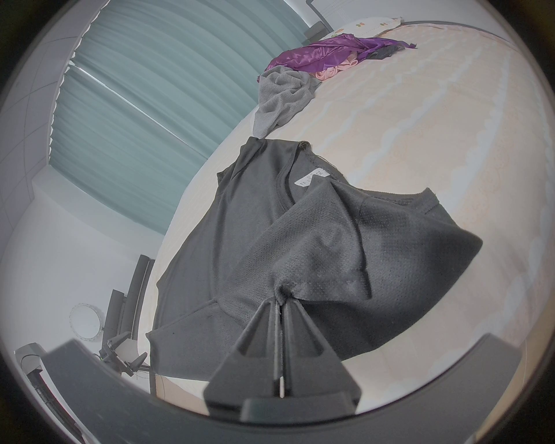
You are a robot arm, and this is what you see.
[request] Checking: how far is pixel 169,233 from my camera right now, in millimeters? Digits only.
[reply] 772
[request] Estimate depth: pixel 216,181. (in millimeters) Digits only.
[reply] 469
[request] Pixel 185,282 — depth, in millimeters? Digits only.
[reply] 273
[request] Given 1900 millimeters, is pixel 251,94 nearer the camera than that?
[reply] Yes.
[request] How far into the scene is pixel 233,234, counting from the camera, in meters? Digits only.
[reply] 0.224
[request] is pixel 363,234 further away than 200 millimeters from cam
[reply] No.
